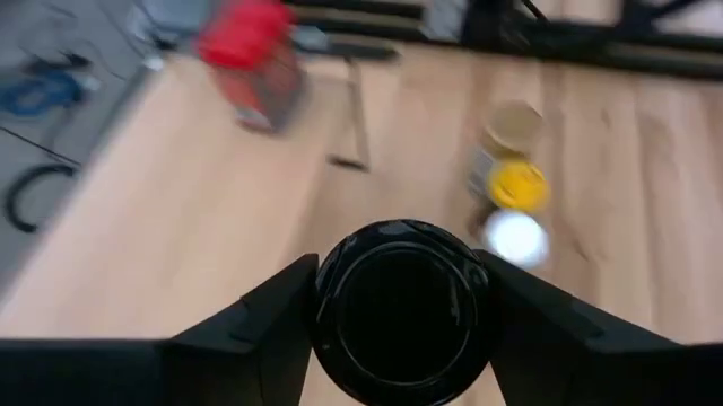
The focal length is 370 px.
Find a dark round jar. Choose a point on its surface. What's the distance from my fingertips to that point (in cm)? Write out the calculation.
Where the fingertips would meet: pixel (398, 270), depth ~ 11.0 cm
Dark round jar: pixel (400, 311), depth ~ 8.6 cm
Forward = object depth - fingertip depth = 8.6 - 11.0 = -2.4 cm
Right of the fingertips ~ -0.2 cm
Down from the fingertips ~ 0.6 cm
Straight-line distance = sqrt(forward**2 + right**2 + down**2) = sqrt((-2.4)**2 + (-0.2)**2 + 0.6**2) = 2.5 cm
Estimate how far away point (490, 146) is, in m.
0.365
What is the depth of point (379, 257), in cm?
8.8
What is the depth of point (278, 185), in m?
0.297
